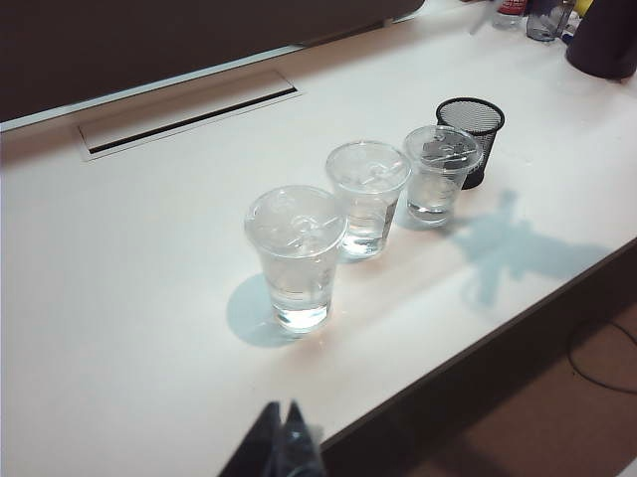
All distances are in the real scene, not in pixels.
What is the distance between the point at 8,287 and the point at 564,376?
131.4cm

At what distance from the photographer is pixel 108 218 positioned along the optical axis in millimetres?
622

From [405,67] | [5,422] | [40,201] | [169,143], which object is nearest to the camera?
[5,422]

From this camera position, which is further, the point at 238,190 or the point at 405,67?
the point at 405,67

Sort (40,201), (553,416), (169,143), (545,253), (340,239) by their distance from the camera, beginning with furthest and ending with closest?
1. (553,416)
2. (169,143)
3. (40,201)
4. (545,253)
5. (340,239)

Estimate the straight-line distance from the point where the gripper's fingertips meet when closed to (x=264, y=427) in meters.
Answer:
0.006

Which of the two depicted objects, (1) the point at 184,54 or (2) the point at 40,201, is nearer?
(2) the point at 40,201

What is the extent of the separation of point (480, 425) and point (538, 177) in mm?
761

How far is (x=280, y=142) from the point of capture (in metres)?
0.74

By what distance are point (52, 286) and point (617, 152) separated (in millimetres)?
839

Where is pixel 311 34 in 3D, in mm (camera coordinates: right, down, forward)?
(-34, -432, 953)

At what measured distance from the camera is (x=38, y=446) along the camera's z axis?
418 mm

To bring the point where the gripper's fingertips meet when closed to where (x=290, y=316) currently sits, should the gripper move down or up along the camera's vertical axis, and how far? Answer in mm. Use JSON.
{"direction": "down", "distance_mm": 44}

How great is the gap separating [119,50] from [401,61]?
535 millimetres

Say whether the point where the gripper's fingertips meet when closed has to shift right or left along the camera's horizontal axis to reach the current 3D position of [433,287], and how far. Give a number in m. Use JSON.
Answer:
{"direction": "right", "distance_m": 0.137}

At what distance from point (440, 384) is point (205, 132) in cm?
91.7

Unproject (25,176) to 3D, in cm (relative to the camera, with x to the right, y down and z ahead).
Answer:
(-45.3, -9.5, 68.2)

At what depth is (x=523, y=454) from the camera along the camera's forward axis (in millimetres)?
1129

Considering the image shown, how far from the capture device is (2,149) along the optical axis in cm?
72.6

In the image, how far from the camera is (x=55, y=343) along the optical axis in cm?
49.2

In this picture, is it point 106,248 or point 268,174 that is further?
point 268,174

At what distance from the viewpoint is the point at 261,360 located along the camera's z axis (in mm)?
479

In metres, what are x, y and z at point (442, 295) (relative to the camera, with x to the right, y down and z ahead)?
(0.137, 0.067, 0.536)

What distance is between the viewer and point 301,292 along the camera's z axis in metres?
0.44

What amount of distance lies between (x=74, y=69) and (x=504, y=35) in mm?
882

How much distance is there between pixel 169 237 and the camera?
59.9 cm

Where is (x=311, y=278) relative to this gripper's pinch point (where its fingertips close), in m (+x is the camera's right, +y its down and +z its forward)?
(-0.006, -0.001, 0.327)
